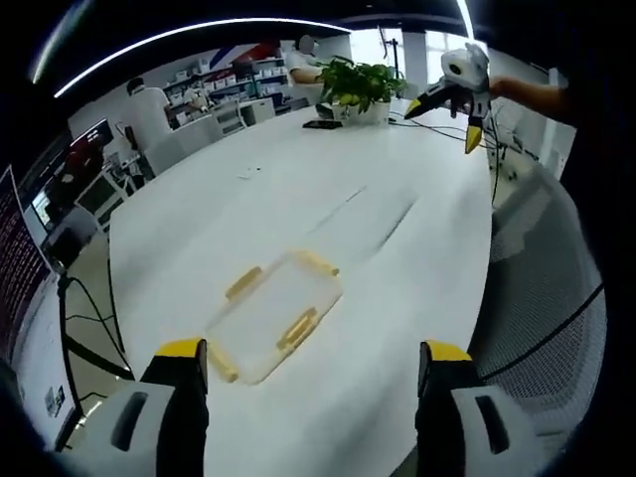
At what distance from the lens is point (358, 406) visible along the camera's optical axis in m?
0.165

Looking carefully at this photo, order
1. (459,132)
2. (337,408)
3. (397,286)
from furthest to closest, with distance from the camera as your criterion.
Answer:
(459,132) → (397,286) → (337,408)

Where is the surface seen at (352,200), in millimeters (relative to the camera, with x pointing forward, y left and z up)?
(398, -73, 89)

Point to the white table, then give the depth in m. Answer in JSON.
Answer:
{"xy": [328, 189], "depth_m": 0.433}

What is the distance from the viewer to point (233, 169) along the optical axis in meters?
0.589

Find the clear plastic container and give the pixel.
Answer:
(273,316)

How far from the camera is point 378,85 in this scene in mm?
639

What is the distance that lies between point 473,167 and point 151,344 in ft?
2.898

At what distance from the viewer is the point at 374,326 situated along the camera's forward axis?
22.7 centimetres

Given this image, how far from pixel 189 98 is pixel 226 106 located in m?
2.089

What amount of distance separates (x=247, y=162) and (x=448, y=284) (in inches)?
24.74

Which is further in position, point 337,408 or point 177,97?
point 177,97

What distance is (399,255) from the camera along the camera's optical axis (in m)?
0.293

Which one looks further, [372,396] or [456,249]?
[456,249]

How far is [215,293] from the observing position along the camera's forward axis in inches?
11.11

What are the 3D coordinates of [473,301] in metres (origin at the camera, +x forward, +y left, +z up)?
(0.221, -0.219, -0.077)

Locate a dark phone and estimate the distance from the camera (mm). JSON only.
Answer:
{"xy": [323, 124], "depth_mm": 799}

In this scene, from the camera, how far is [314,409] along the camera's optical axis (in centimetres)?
16.8

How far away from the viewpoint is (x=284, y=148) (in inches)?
25.68

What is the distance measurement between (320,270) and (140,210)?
2.264 feet

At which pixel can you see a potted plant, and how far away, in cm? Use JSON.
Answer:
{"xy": [358, 84], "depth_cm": 66.0}
